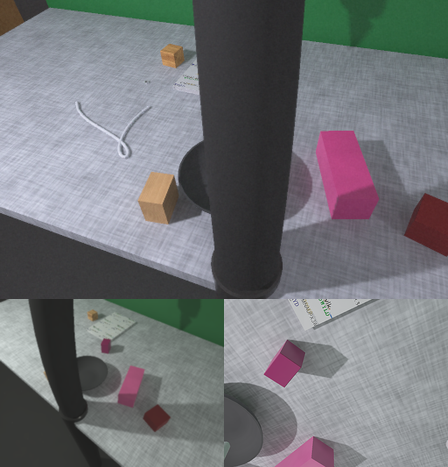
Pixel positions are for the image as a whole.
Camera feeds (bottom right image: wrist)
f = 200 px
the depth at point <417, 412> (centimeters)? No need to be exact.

35cm

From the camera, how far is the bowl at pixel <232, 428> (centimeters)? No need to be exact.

35cm

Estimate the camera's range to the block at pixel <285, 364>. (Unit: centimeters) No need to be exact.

24cm

